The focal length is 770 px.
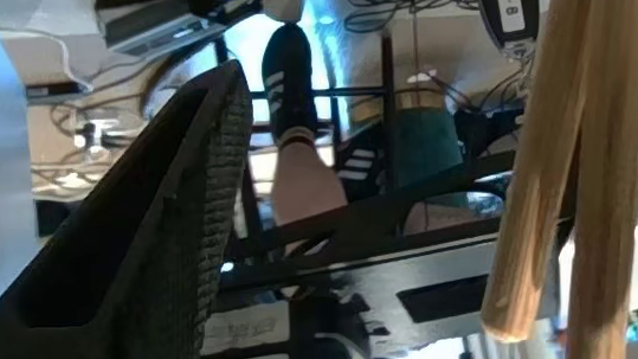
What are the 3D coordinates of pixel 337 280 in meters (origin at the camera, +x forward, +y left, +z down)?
(0.375, -0.010, 0.047)

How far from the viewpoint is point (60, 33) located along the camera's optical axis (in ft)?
4.936

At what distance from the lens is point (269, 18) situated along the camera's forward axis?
1507 millimetres

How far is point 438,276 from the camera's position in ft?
1.243

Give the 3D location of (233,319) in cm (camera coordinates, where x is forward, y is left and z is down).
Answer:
(38.9, 3.8, 6.6)

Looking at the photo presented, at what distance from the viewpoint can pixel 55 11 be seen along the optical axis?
1.417 meters

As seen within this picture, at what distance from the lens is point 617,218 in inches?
3.63

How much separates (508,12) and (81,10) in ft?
3.891

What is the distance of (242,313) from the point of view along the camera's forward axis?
0.388 metres

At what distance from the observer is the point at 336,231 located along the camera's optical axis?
36.7 cm

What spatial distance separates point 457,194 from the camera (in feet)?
1.193

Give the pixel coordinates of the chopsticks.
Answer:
(591,171)
